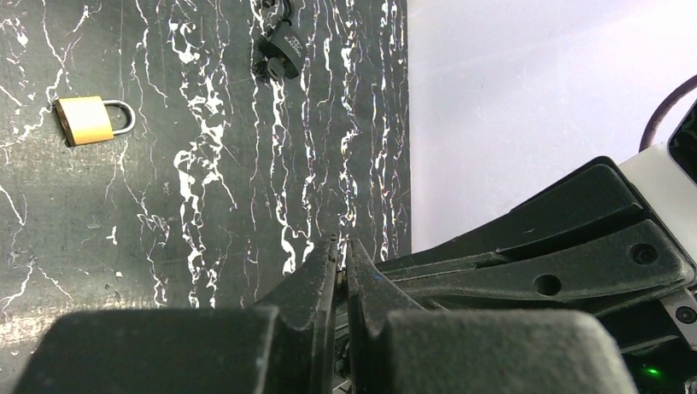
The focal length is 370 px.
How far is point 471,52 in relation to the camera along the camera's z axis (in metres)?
0.77

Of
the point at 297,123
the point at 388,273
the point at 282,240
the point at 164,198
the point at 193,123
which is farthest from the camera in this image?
the point at 297,123

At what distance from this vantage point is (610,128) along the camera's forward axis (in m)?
0.63

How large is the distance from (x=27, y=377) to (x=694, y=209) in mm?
192

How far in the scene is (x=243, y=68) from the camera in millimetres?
443

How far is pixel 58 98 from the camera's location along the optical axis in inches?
11.43

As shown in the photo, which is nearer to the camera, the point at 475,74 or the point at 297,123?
the point at 297,123

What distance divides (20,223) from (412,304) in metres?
0.32

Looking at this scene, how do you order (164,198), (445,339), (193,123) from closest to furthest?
(445,339), (164,198), (193,123)

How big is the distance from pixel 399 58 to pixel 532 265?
0.72 metres

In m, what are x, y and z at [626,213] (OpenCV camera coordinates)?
(0.107, 0.006, 0.140)

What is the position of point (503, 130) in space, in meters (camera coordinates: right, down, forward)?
(0.306, -0.130, 0.729)

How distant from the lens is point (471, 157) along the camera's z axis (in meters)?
0.76

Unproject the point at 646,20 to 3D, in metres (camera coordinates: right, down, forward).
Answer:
(0.494, -0.293, 0.612)

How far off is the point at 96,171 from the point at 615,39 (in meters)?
0.79

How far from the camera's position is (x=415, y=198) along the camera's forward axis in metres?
0.82

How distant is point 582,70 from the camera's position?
2.162 ft

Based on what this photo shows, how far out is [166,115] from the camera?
36.3 centimetres

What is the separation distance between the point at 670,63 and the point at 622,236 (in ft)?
2.17

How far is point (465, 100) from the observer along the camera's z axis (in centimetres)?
77.4

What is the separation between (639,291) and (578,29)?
27.73 inches

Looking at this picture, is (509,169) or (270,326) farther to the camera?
(509,169)

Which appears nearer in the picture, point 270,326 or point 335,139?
point 270,326
